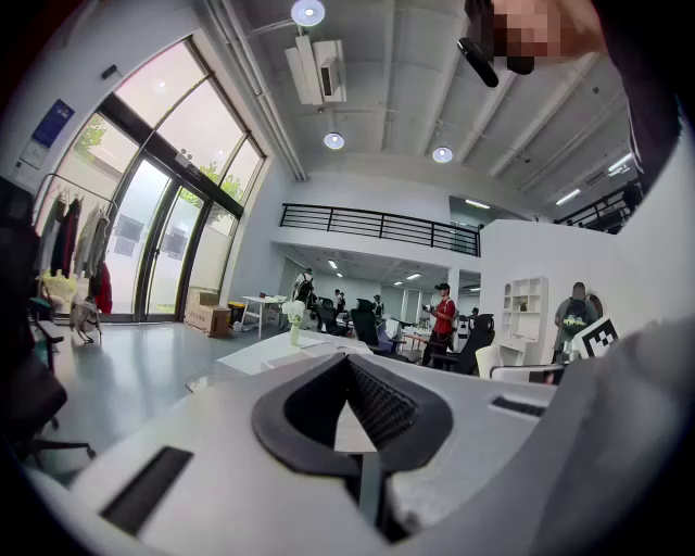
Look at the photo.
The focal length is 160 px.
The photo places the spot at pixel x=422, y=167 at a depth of 4.74 meters.
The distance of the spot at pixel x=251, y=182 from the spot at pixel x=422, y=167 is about 5.36 meters.
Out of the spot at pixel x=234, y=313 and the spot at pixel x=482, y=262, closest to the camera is the spot at pixel x=234, y=313.
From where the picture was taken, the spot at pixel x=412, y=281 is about 6.28 meters away.
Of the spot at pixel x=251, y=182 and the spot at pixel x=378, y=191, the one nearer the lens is the spot at pixel x=251, y=182.
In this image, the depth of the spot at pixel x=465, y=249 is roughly 4.52 meters.
